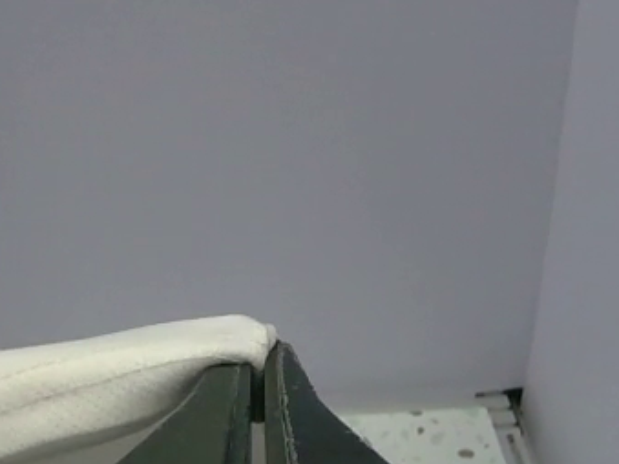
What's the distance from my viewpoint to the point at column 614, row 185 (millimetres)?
698
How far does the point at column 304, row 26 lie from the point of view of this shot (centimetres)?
72.8
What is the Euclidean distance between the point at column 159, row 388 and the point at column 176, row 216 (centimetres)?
70.3
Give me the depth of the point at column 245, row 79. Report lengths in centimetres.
75.2
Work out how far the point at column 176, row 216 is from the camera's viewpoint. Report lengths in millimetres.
830
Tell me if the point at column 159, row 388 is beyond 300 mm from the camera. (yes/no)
no
